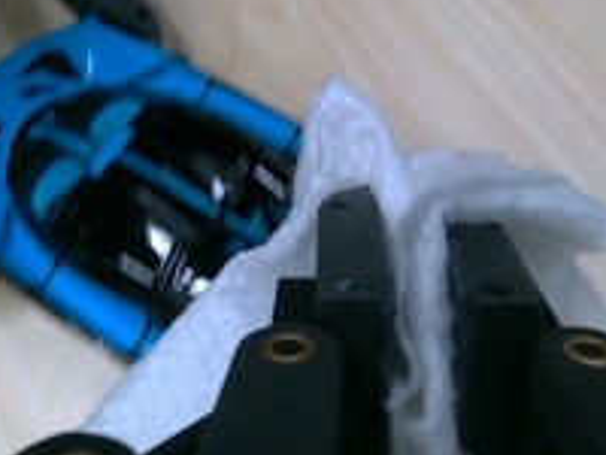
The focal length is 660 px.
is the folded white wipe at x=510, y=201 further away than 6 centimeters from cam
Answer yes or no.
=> yes
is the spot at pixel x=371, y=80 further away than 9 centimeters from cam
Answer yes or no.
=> yes
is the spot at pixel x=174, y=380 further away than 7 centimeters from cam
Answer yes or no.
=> yes
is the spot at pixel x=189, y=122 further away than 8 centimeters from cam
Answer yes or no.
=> yes
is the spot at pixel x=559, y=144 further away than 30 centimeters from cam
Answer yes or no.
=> no
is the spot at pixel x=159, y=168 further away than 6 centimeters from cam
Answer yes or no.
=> yes
